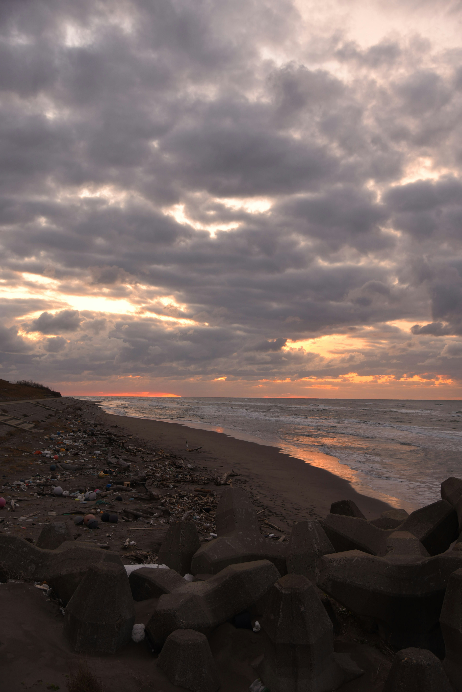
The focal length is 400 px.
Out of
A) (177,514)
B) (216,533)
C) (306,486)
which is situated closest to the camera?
(216,533)

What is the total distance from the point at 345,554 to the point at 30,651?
7.18ft

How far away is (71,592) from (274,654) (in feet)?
5.13

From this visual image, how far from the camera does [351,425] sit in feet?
103

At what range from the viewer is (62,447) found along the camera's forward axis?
1226 centimetres

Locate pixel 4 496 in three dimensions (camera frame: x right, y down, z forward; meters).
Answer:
(-3.76, 2.49, 6.59)

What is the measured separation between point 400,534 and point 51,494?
574cm

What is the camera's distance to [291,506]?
8.03m

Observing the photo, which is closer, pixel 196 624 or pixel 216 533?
pixel 196 624

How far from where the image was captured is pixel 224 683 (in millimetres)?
2389

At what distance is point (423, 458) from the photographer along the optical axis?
15.2 m

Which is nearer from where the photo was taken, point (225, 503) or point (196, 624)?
point (196, 624)

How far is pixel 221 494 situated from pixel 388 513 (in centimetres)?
375

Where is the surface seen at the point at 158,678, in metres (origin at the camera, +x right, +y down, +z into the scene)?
(-0.42, 1.92, 2.30)

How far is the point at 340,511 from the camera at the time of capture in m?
5.17

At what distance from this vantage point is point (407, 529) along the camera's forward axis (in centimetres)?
436

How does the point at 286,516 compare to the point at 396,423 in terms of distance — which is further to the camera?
the point at 396,423

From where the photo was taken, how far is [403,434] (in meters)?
24.6

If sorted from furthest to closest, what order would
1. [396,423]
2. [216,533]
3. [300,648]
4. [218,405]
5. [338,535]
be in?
[218,405], [396,423], [216,533], [338,535], [300,648]

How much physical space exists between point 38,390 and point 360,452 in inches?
1433

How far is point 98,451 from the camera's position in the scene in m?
11.9

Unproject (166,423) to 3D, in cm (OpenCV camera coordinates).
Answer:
(-444, 533, 2738)

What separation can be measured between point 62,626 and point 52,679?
1.99 ft
